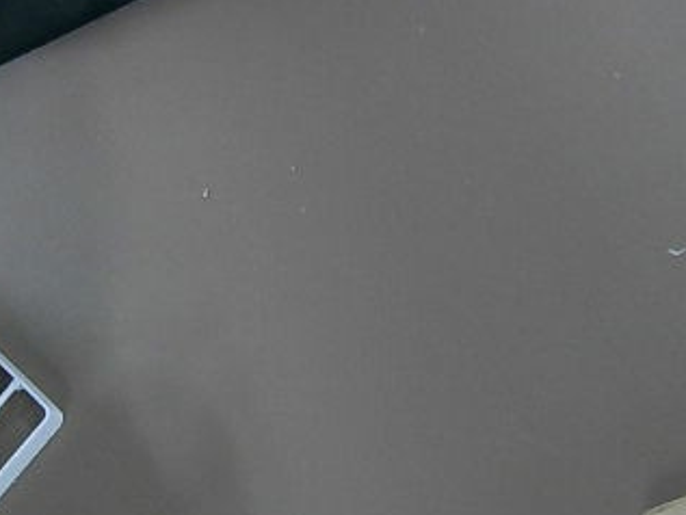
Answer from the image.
- Estimate the true distance between the surface at (295, 304) and the surface at (492, 215).
(a) 0.104 metres
(b) 0.053 metres
- (a)
- distance from camera to the surface at (559, 505)?
(a) 0.426 metres
(b) 0.279 metres
(c) 0.182 metres
(d) 0.119 metres
- (a)
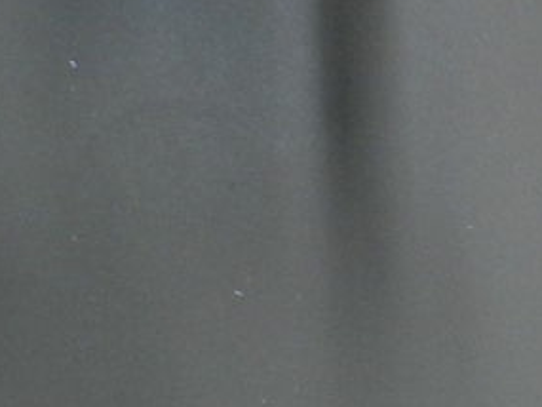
- Estimate the true distance between the surface at (360, 65) and the surface at (480, 320).
(a) 0.011 metres
(b) 0.091 metres
(c) 0.022 metres
(d) 0.045 metres
- (b)
- distance from camera to the surface at (360, 65)?
(a) 0.295 metres
(b) 0.587 metres
- (a)
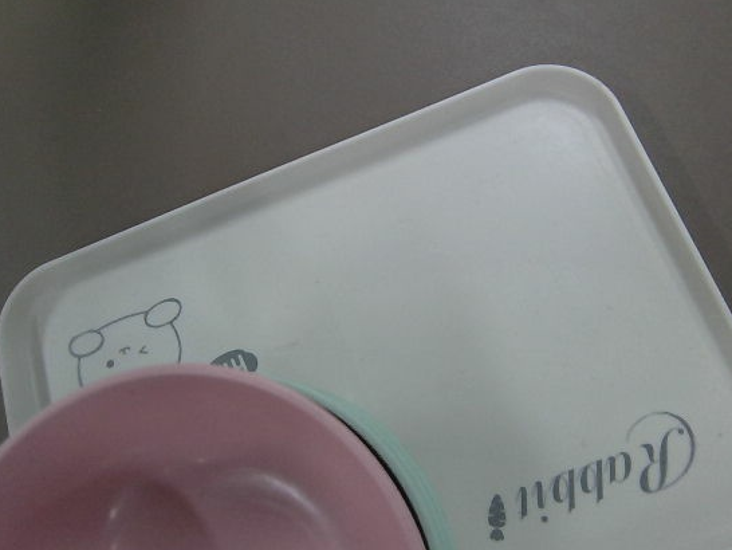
- Estimate the true distance between the surface at (558, 93) and the surface at (193, 85).
(a) 0.185 metres
(b) 0.131 metres
- (a)
- distance from camera to the surface at (558, 93)?
(a) 0.281 metres
(b) 0.563 metres
(c) 0.141 metres
- (a)
